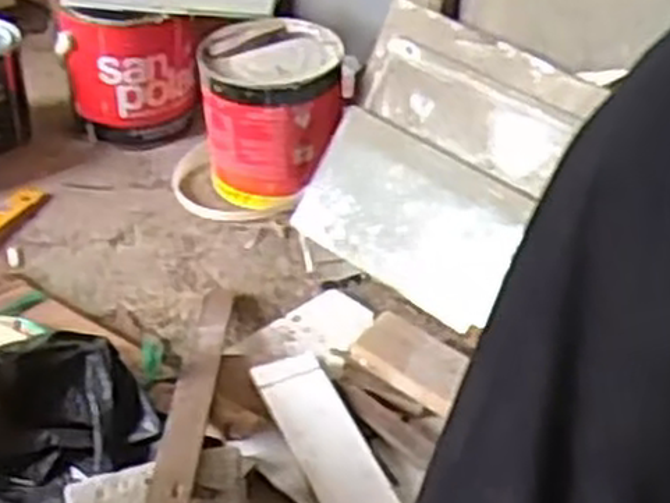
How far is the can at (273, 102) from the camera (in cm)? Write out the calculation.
Endpoints: (273, 18), (273, 211)
Actual size: about 21.4 cm
Size in pixels = 211 - 18 = 193 px
Focal length: about 1040 px
Depth = focal length * actual size / size in pixels = 1040 * 21.4 / 193 = 115.3 cm
